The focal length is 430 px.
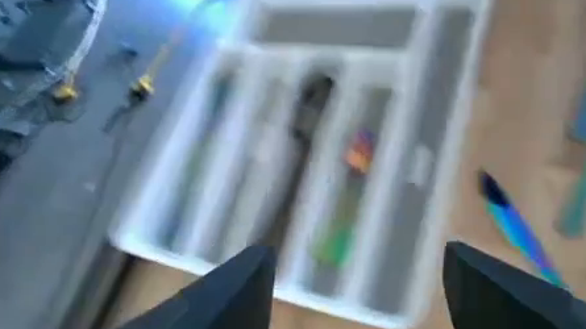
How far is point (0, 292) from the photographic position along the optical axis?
183.0cm

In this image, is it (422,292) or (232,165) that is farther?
(232,165)

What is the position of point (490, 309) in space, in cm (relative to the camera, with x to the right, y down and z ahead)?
(3.7, 2.7, 7.6)

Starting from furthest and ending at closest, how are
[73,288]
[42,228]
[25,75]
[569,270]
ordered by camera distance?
1. [25,75]
2. [42,228]
3. [73,288]
4. [569,270]

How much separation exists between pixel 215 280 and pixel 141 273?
0.41 meters

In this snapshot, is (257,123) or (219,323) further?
(257,123)

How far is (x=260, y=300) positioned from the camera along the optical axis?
0.09m

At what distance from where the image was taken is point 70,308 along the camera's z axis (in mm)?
1675

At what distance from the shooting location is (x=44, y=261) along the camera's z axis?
1843mm

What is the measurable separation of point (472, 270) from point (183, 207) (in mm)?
411

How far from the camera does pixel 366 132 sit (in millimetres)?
445

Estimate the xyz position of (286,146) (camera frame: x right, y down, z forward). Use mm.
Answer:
(-7, -19, 466)

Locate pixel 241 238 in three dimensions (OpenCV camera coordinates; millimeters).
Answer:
(-51, 75, 427)

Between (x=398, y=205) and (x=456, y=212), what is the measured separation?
0.171 feet

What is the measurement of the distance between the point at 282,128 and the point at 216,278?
1.329ft

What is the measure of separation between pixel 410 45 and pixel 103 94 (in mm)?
2141

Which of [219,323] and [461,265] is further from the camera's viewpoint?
[461,265]

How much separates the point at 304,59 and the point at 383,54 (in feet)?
0.29

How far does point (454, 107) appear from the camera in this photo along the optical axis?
0.42m

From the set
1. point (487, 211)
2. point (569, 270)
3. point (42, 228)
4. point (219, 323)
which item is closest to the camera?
point (219, 323)

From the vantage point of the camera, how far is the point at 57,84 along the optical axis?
2.40 meters

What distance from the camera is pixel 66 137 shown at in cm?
221.6

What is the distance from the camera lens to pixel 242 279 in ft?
0.27
